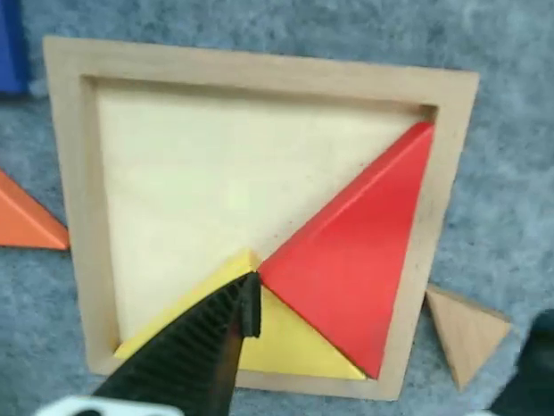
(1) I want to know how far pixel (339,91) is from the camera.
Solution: 11.4 centimetres
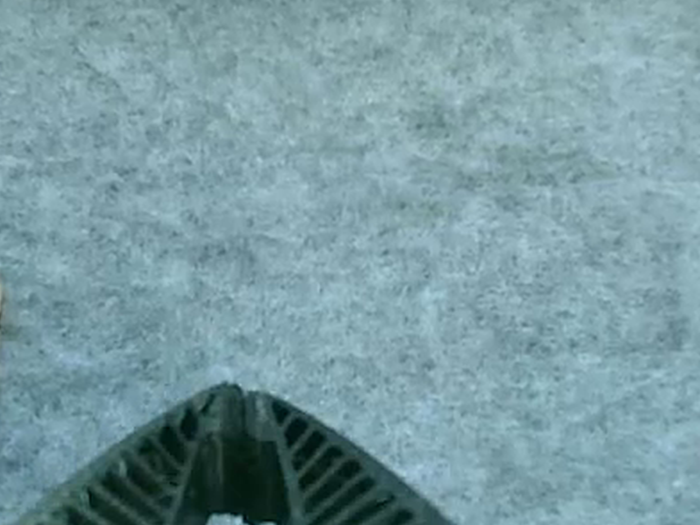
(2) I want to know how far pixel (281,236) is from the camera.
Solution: 18.6 centimetres
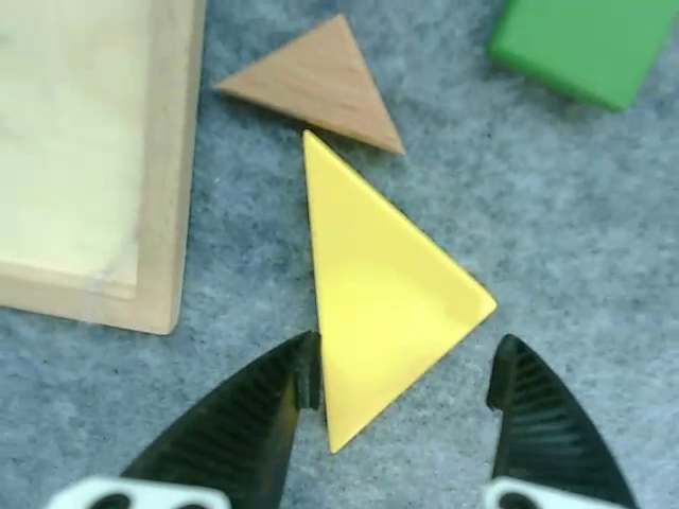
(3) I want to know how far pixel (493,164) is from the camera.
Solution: 12.6 centimetres
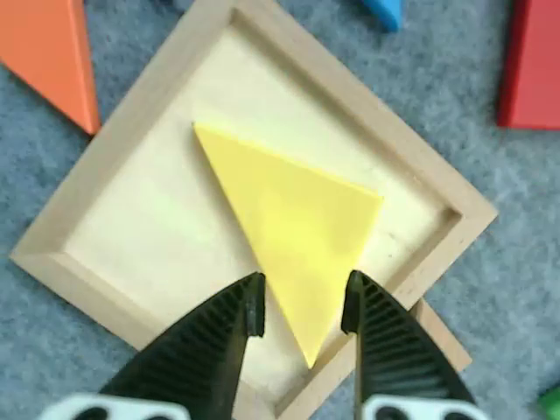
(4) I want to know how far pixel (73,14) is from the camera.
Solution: 11.8 centimetres
